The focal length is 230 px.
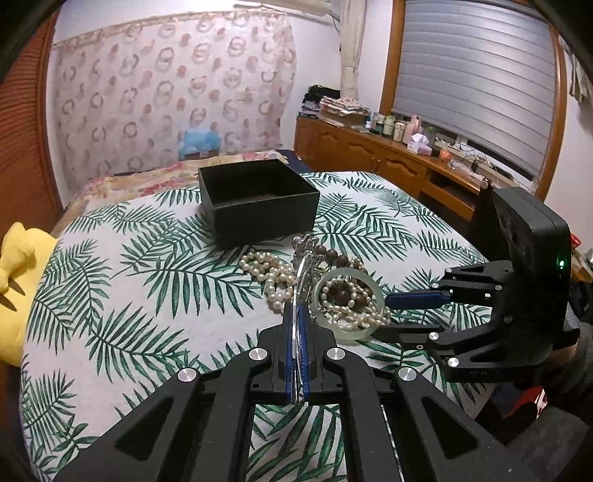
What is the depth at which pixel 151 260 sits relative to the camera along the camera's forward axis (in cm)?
22.4

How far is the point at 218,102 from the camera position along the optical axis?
1639mm

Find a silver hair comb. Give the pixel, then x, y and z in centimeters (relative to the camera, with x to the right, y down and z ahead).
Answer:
(306, 260), at (0.6, 0.5, 13.9)

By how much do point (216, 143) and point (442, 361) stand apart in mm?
2116

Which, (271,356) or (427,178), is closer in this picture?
(271,356)

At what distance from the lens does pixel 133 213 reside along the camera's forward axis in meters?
0.29

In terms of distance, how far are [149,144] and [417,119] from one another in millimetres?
2165

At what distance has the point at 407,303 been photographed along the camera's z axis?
183 millimetres

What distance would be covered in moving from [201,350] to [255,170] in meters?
0.27

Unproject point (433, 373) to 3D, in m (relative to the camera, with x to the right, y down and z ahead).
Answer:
(0.124, 0.110, 0.159)

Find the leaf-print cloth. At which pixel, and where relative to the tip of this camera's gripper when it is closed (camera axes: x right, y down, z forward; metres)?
[130, 278], offset (-0.180, -0.006, 0.068)

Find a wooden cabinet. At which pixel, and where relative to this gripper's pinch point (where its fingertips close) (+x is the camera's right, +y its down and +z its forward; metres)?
(371, 152), offset (0.527, -0.737, 1.309)

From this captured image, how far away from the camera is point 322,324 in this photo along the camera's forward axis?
189mm

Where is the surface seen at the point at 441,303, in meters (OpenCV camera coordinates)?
(0.125, 0.044, 0.164)

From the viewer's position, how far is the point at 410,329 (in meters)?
0.15

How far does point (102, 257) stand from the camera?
21.3 centimetres

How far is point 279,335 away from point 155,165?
219.7cm

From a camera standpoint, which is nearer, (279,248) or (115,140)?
(279,248)

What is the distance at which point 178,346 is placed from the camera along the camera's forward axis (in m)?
0.16

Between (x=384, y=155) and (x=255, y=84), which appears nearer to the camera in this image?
(x=384, y=155)

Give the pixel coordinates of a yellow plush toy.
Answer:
(19, 267)
